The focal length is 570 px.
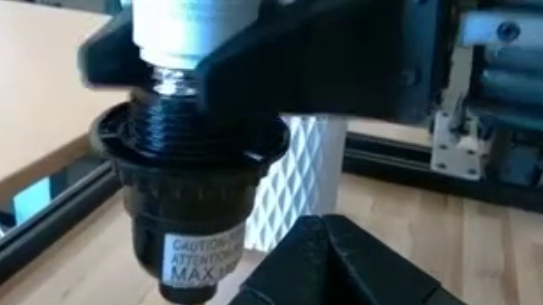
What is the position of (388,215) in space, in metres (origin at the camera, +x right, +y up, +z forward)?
(0.110, -0.060, 0.538)

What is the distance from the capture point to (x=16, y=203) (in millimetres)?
605

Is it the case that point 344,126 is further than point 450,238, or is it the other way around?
point 450,238

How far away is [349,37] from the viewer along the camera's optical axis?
0.159m

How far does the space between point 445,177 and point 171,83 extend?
48.5cm

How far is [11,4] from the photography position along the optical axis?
54.18 inches

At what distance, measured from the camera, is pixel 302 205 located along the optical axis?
1.473 feet

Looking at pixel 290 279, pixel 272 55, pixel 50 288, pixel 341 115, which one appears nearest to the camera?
pixel 290 279

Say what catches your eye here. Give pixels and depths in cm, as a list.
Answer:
- black socket (189,173): 14.7 cm

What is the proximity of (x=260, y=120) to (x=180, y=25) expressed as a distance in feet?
0.112

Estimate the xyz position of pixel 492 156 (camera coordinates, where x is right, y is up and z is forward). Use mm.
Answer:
(229, -4, 588)

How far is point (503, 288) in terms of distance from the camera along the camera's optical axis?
17.74 inches

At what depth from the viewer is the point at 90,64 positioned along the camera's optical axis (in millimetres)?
151

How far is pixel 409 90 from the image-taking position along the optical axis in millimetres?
174

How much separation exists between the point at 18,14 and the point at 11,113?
634 millimetres

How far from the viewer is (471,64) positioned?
0.603 ft

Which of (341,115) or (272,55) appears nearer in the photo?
(272,55)
